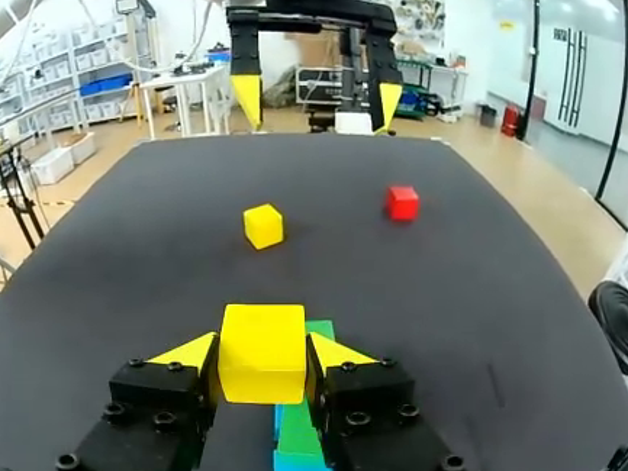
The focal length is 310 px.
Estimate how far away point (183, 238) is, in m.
0.332
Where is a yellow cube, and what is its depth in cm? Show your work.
Location: (261, 221)
Opposite edges: (258, 207), (270, 246)
Size in the image = sqrt((270 - 258)^2 + (246 - 207)^2) = 41 px
Real size ≈ 4.2 cm
Distance = focal length * real size / size in the image = 310 * 4.2 / 41 = 31.8 cm
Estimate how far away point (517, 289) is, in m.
0.236
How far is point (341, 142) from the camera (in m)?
0.558
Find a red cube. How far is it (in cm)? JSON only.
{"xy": [401, 196], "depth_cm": 33.9}
